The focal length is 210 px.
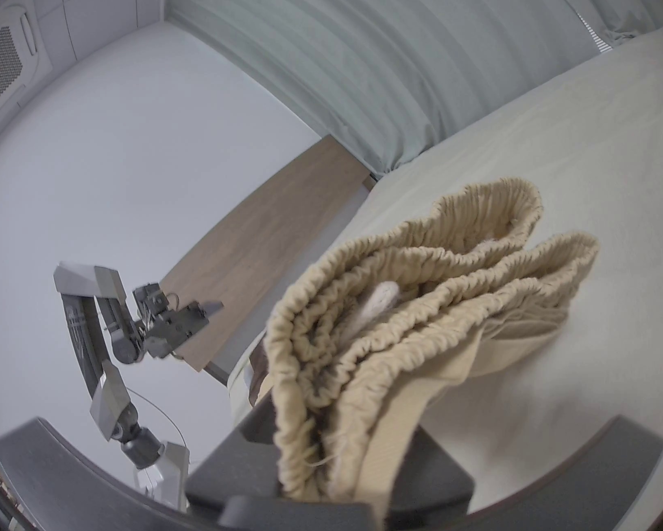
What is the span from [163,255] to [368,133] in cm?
130.7

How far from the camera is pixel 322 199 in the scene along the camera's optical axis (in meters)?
1.164

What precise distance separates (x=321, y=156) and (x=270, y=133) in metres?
0.358

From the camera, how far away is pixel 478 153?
0.514 m

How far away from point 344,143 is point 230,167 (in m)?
0.739

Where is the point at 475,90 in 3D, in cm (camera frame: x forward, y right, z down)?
(65.0, 66.1, -77.8)

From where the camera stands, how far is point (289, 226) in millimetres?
1057

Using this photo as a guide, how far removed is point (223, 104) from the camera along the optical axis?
1.020 metres

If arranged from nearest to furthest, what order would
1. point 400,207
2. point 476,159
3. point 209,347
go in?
1. point 476,159
2. point 400,207
3. point 209,347

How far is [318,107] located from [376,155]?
0.492m

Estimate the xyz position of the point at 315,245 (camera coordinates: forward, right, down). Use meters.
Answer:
(1.121, -0.086, -0.107)

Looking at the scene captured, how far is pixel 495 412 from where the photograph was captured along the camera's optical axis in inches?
5.53

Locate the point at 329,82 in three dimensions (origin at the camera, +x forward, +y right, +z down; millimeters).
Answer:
(979, -6, -1070)

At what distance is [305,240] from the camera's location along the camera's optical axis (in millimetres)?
1083

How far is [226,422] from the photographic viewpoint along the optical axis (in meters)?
0.787

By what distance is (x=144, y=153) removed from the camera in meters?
0.785

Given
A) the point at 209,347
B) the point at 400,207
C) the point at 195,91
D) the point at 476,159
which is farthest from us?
the point at 195,91

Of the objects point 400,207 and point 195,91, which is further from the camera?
point 195,91

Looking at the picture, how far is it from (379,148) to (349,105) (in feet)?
1.057

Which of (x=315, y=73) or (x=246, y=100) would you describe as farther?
(x=246, y=100)

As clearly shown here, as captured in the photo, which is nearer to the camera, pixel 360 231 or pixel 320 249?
pixel 360 231

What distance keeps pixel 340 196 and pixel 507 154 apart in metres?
0.929

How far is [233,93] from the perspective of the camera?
3.470ft
